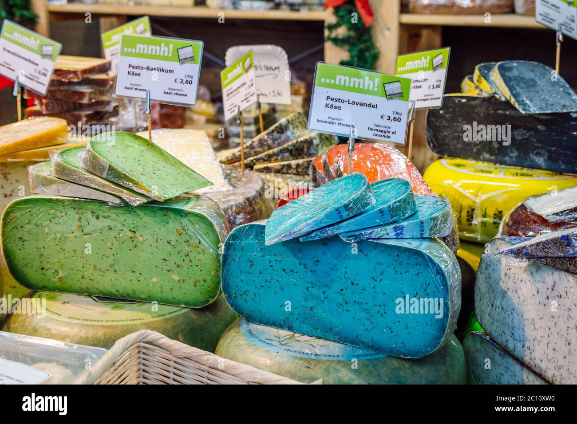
<question>How far does the dark green herb crusted cheese at pixel (337, 359) extend at its longest?</question>
<answer>I'd put the dark green herb crusted cheese at pixel (337, 359) at 24.3 centimetres.</answer>
<question>Let me know the depth of the wooden shelf at pixel (183, 12).</question>
<answer>171.7 centimetres or so.</answer>
